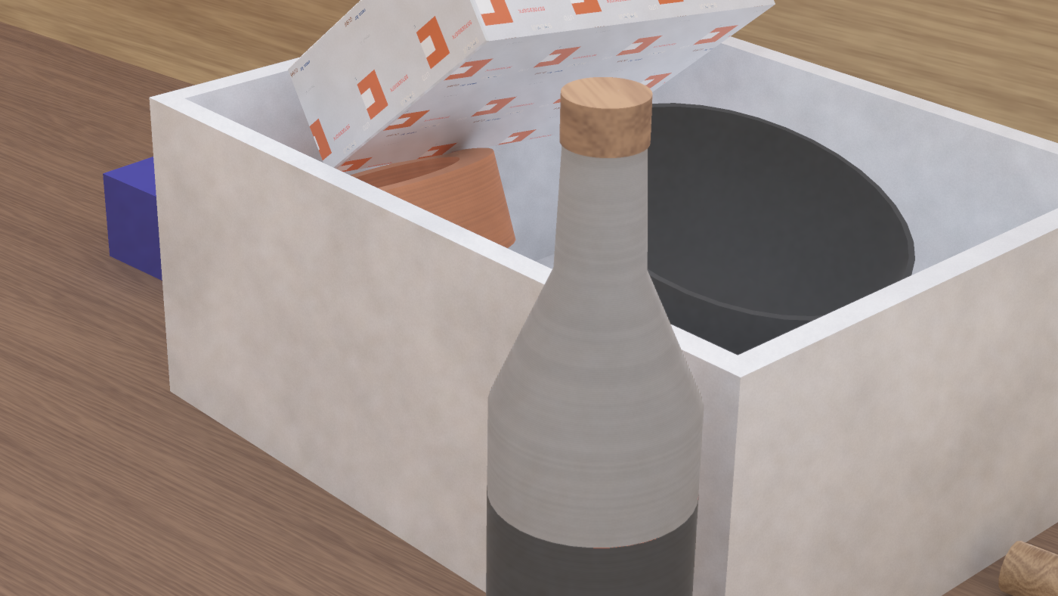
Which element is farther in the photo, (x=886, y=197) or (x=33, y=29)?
(x=33, y=29)

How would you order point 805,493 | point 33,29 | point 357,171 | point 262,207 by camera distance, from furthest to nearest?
point 33,29, point 357,171, point 262,207, point 805,493

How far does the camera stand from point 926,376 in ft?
2.777

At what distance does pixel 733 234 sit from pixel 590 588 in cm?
30.3

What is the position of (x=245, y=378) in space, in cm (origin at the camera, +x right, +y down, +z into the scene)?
(-14.5, 4.1, 102.3)

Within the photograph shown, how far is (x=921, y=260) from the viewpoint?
1.044 meters

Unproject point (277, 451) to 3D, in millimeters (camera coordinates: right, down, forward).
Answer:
(-129, 79, 1021)

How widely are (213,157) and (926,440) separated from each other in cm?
37.3

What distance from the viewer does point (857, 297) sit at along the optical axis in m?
0.905

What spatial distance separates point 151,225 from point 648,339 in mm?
598

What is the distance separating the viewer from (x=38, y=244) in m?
1.256

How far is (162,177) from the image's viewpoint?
3.367 feet

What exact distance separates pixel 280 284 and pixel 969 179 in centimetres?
34.9

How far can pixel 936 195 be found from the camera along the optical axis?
40.32 inches

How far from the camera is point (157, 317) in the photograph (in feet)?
3.830

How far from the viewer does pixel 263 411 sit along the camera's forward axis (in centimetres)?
101.9

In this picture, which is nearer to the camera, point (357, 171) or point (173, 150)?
point (173, 150)
